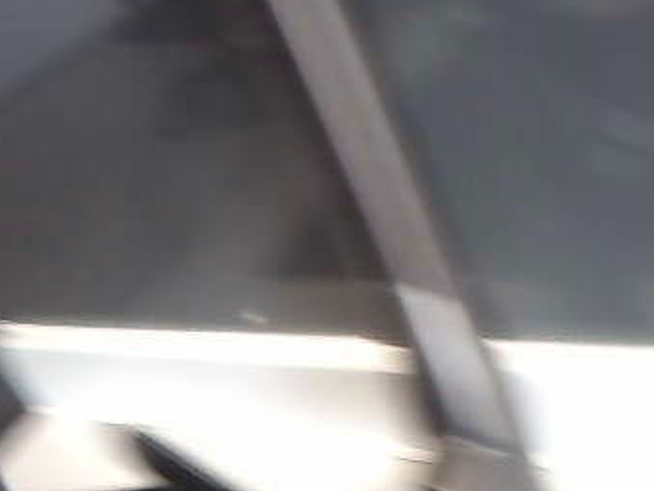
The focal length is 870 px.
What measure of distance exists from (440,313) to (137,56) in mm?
172

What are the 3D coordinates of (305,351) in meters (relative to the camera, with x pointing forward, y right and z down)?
(0.419, -0.010, 0.051)

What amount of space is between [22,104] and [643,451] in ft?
1.002

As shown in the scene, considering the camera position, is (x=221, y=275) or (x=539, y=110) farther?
(x=221, y=275)

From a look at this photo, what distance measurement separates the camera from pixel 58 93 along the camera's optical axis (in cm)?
39.4

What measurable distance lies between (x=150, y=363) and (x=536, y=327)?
21.7 cm

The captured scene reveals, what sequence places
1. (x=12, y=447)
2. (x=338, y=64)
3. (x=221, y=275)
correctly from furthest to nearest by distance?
(x=12, y=447)
(x=221, y=275)
(x=338, y=64)

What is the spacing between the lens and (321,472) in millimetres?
412

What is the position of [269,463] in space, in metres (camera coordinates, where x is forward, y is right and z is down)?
(0.430, -0.028, 0.106)

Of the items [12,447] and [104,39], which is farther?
[12,447]

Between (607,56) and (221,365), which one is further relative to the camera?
(221,365)

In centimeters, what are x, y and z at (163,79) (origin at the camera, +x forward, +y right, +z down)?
(36.4, -6.4, -6.6)

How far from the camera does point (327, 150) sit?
25.0 centimetres

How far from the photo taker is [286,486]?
1.357ft

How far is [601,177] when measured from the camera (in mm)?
298

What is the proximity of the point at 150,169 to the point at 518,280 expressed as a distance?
170 millimetres

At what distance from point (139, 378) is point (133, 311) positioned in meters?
0.037

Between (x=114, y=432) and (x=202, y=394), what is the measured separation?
2.57 inches

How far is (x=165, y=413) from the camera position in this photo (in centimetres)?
48.5

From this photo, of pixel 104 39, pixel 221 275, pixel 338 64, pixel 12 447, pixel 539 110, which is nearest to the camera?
pixel 338 64

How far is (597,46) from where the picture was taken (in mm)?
274

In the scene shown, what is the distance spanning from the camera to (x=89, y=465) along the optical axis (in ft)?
1.576

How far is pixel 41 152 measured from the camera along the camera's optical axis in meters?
0.424
